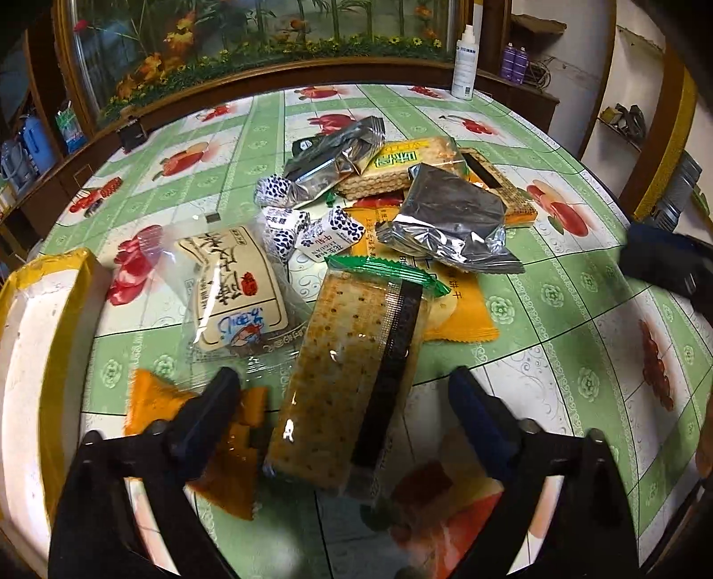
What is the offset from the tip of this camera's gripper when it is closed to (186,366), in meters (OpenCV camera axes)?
(-0.087, 0.006, 0.001)

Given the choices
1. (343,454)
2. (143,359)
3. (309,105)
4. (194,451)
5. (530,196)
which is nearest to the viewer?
(194,451)

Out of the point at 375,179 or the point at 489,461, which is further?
the point at 375,179

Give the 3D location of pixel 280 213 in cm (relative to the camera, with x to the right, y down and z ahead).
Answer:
(-4.3, -5.4, 17.9)

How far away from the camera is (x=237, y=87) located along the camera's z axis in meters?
0.822

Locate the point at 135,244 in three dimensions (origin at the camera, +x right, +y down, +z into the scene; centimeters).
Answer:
(-18.7, -4.3, 19.3)

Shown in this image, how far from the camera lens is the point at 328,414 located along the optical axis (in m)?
0.092

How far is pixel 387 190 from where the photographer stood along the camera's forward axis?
0.187m

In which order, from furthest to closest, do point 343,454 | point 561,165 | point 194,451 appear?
point 561,165 → point 343,454 → point 194,451

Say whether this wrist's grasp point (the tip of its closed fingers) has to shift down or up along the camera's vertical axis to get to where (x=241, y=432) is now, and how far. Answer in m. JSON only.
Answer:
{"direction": "down", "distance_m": 0.021}

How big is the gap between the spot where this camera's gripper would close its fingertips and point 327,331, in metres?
0.034

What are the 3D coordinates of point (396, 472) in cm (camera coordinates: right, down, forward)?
(2.4, 7.9, 10.1)

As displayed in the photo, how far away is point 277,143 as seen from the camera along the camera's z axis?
0.278m

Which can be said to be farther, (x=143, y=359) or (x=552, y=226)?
(x=552, y=226)

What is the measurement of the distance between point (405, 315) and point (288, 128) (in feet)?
1.032

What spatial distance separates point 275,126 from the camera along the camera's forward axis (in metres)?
0.314

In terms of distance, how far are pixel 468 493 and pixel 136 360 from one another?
0.197 metres

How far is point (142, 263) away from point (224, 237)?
0.118 metres

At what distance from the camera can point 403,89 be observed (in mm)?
425

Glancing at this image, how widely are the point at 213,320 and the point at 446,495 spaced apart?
0.130 m

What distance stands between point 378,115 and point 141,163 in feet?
1.204

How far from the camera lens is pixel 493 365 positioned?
0.127 metres

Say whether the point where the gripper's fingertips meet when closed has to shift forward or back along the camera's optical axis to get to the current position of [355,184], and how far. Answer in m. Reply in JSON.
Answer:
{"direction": "forward", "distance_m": 0.054}

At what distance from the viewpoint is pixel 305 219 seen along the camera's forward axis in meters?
0.179

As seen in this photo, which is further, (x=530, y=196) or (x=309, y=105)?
(x=309, y=105)

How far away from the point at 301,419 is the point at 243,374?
0.052 m

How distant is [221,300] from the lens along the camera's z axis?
111 mm
